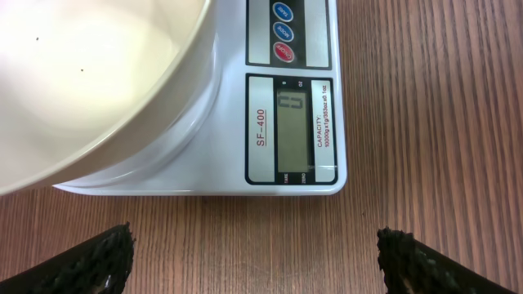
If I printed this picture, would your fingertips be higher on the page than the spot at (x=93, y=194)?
No.
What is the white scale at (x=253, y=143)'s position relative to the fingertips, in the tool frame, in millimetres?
I'd say 4 mm left, 6 mm up and 71 mm forward.
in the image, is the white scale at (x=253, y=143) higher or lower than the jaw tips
In the image, the white scale at (x=253, y=143) appears higher than the jaw tips.
